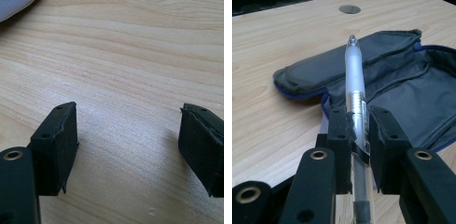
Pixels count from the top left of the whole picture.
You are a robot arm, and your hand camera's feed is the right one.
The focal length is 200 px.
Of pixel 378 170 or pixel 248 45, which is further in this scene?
pixel 248 45

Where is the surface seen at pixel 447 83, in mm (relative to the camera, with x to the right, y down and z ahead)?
(144, -40, 287)

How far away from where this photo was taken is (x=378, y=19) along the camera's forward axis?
17.13 inches

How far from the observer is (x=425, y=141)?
22.0cm

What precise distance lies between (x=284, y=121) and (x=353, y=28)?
0.259 m

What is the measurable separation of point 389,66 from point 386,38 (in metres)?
0.066

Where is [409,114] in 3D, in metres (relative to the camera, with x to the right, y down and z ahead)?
(0.079, 0.003, 0.245)

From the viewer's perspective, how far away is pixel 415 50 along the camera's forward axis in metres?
0.296

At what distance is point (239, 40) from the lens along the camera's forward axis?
0.349 meters

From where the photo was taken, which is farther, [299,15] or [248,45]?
[299,15]

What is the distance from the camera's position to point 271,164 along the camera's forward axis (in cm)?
20.0

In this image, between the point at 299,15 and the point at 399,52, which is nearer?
the point at 399,52

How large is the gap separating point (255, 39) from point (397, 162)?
0.360 metres

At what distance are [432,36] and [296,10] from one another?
0.291 metres

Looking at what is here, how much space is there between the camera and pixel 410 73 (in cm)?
29.9

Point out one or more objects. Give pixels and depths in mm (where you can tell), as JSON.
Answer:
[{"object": "pen", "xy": [353, 78]}, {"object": "pencil case", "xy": [440, 93], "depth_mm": 272}]

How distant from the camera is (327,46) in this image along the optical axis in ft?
1.160

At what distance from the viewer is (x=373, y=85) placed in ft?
0.873
